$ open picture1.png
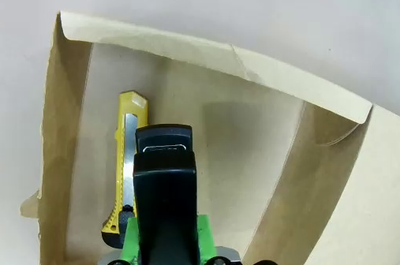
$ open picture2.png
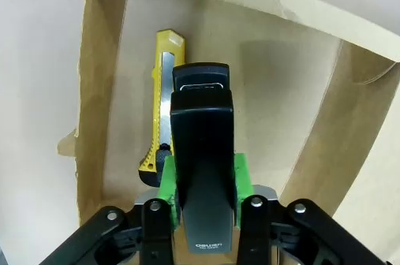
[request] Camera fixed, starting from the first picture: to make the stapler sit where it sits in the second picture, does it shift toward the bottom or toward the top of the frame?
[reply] Toward the top.
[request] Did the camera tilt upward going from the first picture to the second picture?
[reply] No.
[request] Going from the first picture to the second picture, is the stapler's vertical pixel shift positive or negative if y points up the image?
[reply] Positive.
